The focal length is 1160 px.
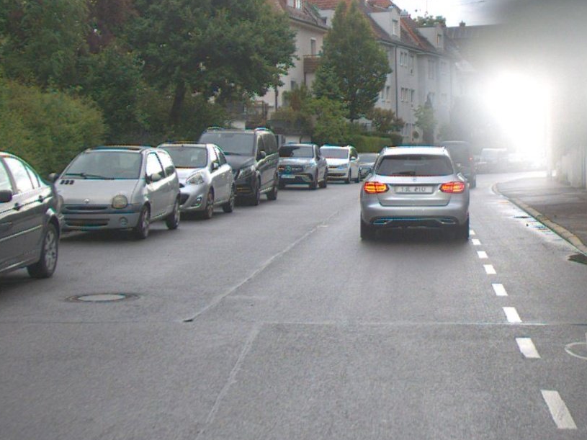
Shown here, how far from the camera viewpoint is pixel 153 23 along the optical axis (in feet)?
143

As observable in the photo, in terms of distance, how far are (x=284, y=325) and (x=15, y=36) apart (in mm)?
28751

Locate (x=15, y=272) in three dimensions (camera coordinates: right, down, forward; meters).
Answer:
(-2.87, 0.51, 12.74)

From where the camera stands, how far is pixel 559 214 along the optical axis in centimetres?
2400

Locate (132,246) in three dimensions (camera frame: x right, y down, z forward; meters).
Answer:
(-2.46, 0.38, 18.68)

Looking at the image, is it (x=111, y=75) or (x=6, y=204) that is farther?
(x=111, y=75)

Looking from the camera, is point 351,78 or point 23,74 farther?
point 351,78

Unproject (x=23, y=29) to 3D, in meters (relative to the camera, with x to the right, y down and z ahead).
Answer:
(-7.82, -5.32, 35.05)

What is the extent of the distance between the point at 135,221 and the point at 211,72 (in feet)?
82.0

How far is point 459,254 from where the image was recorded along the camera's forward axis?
17209mm

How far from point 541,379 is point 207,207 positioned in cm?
1725

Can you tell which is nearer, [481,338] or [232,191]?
[481,338]

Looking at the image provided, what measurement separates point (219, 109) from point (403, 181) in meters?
33.7

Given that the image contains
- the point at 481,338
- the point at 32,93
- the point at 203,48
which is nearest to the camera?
the point at 481,338

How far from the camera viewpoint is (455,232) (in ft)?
59.9

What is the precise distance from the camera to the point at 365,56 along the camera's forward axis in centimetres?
7778

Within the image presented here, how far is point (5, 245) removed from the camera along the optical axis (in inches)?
490

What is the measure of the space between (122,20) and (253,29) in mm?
7466

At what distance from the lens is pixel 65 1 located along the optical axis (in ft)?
109

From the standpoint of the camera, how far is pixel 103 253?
17.4 m

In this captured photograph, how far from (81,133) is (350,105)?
52041 mm

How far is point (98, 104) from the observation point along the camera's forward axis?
33.6 metres

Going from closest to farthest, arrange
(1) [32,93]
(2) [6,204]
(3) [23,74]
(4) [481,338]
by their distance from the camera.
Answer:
(4) [481,338]
(2) [6,204]
(1) [32,93]
(3) [23,74]
